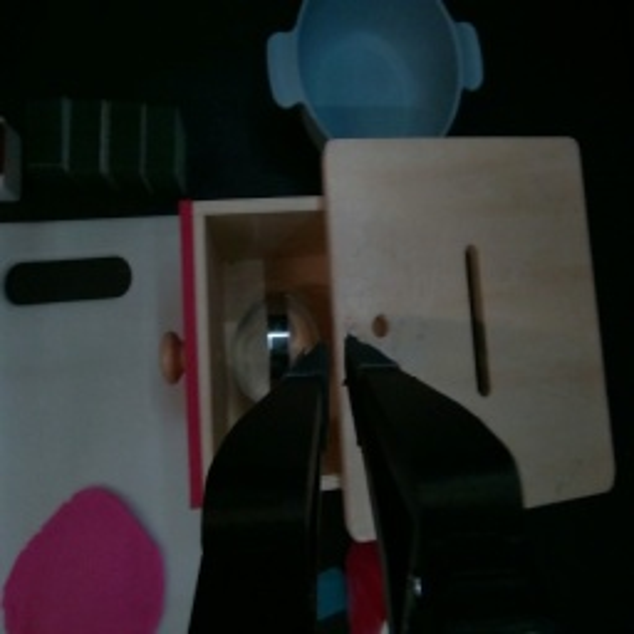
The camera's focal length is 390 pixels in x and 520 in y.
- depth reading for the blue-grey bowl located at <375, 60>: 12 inches
- estimated depth of the spot at pixel <258, 234>: 9 inches
- sensor-to-spot at pixel <494, 404> distance: 8 inches
- depth excess of the spot at pixel <231, 191> over the spot at pixel <501, 169>: 3 inches
